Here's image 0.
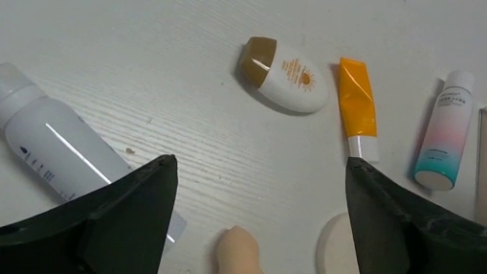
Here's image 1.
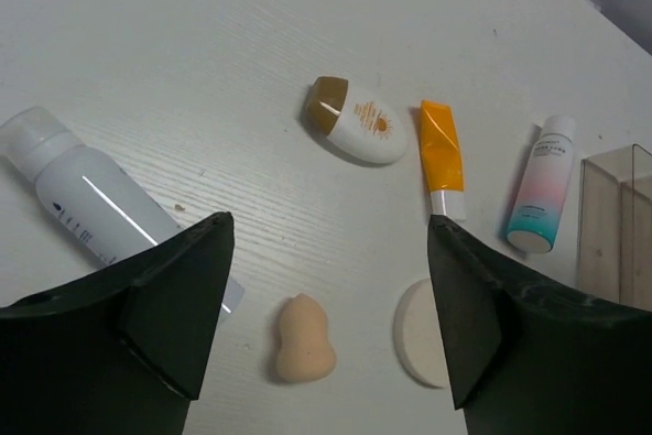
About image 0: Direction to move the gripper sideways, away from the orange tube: left.
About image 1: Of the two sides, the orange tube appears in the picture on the right.
